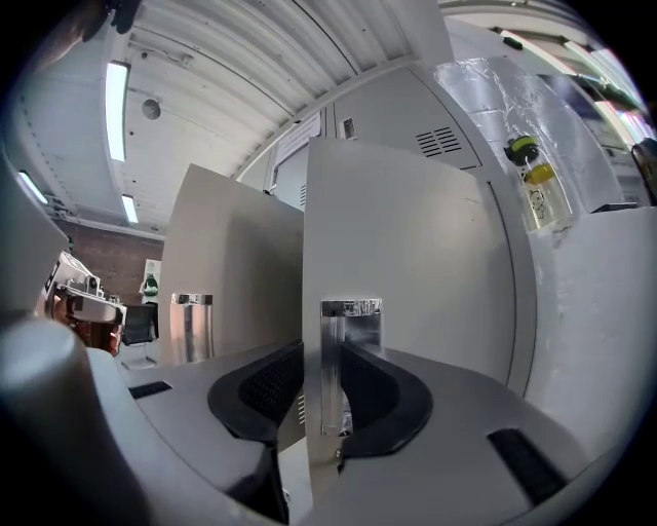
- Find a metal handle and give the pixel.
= (x=349, y=338)
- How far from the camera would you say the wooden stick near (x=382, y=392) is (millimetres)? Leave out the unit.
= no wooden stick in view
